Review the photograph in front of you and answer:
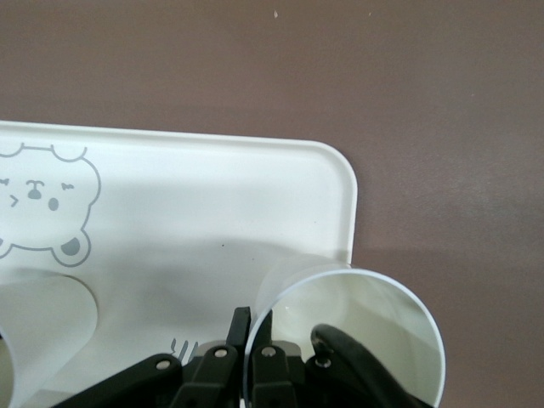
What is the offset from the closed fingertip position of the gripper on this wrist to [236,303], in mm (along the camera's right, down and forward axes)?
(-16, 11, 72)

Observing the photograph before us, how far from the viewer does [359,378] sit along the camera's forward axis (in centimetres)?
9.9

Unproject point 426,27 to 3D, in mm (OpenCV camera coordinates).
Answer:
(105, -122, 224)

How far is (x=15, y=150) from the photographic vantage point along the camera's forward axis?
249mm

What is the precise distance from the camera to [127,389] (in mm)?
97

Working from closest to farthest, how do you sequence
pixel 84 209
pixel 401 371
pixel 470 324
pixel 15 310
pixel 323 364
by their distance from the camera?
pixel 323 364 → pixel 401 371 → pixel 15 310 → pixel 470 324 → pixel 84 209

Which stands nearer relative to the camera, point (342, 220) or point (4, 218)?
point (342, 220)

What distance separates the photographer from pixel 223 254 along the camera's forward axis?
0.776 ft

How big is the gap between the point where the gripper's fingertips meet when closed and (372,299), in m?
0.073

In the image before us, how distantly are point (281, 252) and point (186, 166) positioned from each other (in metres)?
0.092

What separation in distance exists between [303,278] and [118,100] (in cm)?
19.5

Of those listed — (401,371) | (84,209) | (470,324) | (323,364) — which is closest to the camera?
(323,364)

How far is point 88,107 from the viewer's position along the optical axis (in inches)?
9.68

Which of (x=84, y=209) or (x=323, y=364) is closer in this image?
(x=323, y=364)

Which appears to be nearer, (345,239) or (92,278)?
(345,239)

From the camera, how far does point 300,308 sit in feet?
0.729

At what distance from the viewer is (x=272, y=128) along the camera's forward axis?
0.769ft

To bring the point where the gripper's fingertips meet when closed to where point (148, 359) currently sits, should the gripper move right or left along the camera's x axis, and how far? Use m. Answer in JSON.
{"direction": "left", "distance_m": 0.032}

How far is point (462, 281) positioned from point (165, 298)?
0.212 meters

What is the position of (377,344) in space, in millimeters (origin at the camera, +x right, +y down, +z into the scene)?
(58, 78, 182)

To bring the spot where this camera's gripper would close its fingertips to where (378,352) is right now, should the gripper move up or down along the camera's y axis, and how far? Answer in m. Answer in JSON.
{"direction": "down", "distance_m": 0.022}

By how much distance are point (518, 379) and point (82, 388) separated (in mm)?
317

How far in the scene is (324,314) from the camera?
0.726ft

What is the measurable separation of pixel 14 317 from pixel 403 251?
24.1cm

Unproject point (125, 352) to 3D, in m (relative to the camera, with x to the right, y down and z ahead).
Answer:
(-0.112, 0.111, 0.246)

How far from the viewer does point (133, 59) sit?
24.2 centimetres

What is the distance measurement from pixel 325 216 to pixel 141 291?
0.480ft
